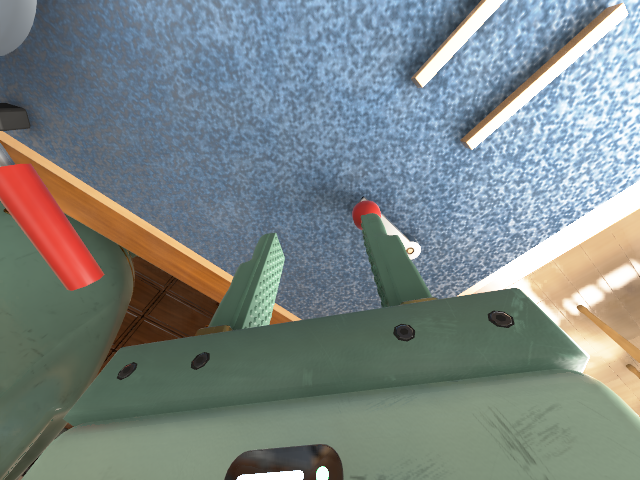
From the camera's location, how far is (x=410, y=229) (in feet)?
0.882

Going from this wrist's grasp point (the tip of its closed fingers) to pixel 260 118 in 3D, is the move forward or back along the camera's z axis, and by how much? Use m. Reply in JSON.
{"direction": "forward", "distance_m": 0.066}

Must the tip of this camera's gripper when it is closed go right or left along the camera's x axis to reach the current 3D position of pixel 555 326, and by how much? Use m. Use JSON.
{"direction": "right", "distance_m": 0.047}

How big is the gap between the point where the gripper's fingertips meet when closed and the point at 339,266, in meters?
0.148

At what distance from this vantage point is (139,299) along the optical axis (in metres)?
1.081

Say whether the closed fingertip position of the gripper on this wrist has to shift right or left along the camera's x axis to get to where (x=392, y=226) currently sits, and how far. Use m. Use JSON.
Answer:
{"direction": "right", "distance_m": 0.073}

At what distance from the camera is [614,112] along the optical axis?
21.0cm

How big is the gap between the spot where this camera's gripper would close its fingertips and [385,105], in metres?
0.139

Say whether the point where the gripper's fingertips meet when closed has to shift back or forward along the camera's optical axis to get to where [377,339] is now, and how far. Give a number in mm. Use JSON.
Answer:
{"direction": "back", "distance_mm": 96}

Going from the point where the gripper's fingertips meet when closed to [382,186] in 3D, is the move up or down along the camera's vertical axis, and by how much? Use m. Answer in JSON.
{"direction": "up", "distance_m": 0.052}

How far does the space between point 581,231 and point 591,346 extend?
2.301 meters

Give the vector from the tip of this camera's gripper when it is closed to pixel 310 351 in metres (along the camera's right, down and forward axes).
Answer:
(-0.003, 0.027, -0.095)

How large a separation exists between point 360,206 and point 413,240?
0.271 feet

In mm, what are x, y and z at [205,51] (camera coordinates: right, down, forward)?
(-90, -149, 196)

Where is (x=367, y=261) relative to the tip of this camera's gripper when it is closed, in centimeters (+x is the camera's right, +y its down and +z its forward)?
(5.5, 2.7, 13.8)

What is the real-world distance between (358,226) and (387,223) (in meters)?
0.046

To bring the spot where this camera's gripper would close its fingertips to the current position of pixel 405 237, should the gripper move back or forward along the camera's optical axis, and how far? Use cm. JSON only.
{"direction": "forward", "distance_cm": 10.4}

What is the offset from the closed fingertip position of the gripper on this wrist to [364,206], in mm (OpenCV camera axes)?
(38, -27, 61)

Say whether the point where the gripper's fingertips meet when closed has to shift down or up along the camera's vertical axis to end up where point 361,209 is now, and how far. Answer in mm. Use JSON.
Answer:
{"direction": "up", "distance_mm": 25}

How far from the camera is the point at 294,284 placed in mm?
311
